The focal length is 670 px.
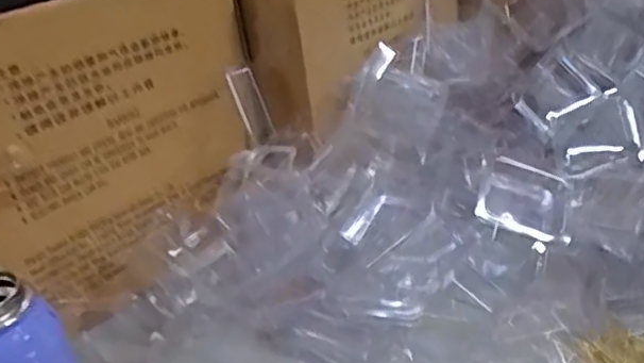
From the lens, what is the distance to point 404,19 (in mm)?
762

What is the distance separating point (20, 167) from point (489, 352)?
1.283 feet

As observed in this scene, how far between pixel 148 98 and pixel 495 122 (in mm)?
344

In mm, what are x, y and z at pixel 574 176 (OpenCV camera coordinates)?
(250, -6, 630)

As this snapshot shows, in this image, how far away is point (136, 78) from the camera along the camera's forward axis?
24.58 inches

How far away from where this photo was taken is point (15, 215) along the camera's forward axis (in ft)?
1.89

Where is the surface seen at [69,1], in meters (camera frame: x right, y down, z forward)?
(-0.187, -0.137, 0.569)

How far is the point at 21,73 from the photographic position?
54.8 centimetres

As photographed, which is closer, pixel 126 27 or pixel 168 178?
pixel 126 27

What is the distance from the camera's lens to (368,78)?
0.66 meters

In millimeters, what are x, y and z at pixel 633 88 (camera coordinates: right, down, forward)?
(320, -96, 645)

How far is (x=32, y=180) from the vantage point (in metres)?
0.58

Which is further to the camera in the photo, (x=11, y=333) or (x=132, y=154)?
(x=132, y=154)

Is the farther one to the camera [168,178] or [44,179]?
[168,178]

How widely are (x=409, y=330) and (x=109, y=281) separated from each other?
0.919ft

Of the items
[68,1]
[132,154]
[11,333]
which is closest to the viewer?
[11,333]

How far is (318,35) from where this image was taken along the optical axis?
67.7 cm

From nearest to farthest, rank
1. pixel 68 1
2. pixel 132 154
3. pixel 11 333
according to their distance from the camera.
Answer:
pixel 11 333, pixel 68 1, pixel 132 154

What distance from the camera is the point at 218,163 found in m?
0.70

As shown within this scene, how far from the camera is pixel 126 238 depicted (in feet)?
2.13

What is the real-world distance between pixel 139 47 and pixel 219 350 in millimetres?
265

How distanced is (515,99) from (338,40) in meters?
0.19

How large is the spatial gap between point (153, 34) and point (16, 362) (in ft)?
0.97
